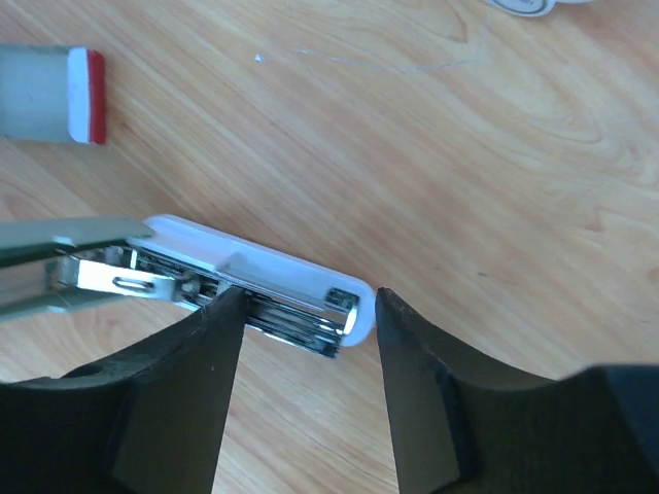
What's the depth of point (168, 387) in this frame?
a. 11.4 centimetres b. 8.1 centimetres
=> b.
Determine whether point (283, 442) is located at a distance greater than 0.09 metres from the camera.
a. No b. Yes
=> b.
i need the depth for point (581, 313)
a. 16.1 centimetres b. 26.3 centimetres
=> a.
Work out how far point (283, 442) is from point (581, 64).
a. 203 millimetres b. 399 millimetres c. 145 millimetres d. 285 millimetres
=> a.
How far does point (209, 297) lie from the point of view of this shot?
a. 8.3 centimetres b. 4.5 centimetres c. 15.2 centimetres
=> c.
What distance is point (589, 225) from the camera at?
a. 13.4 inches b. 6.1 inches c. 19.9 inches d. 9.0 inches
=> b.
